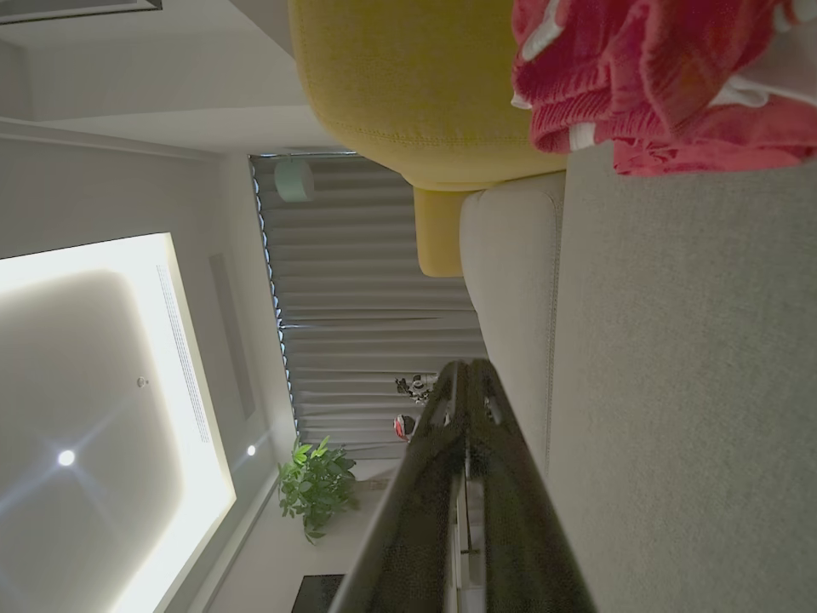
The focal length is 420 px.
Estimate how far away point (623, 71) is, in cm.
12.9
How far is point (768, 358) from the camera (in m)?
0.15
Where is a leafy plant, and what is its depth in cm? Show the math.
Location: (316, 484)
Edges: (285, 515), (346, 454)
Apparent span = √((346 - 285)² + (515 - 454)²) = 86 px
Real span ≈ 69.9 cm
Distance from the camera = focal length × real span / apparent span = 420 × 69.9 / 86 = 341.4 cm
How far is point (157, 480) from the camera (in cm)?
275.4
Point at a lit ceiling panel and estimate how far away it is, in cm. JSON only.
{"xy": [47, 382], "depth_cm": 200.2}
